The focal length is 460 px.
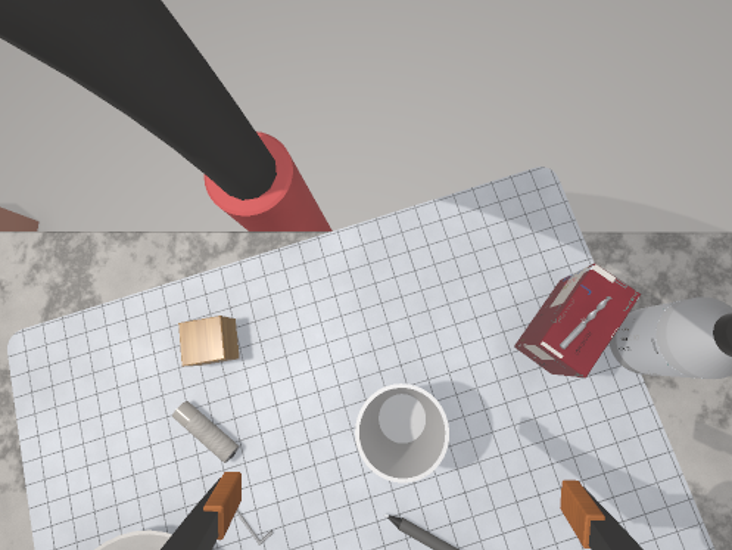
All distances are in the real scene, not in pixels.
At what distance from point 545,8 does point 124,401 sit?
1469 mm

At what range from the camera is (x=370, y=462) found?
34.6cm

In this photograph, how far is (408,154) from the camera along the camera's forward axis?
127.7cm

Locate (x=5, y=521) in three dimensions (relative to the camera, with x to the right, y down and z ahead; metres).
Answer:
(-0.329, 0.224, 0.442)

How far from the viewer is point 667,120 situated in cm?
123.5

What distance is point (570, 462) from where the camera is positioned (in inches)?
16.14

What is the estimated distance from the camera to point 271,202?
454 mm

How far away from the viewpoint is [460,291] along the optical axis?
1.457 feet

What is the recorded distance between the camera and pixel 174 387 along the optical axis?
1.477 ft

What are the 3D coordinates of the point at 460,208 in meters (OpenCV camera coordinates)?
(0.095, -0.067, 0.458)

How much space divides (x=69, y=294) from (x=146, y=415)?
5.77 inches

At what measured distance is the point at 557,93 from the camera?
4.180 ft
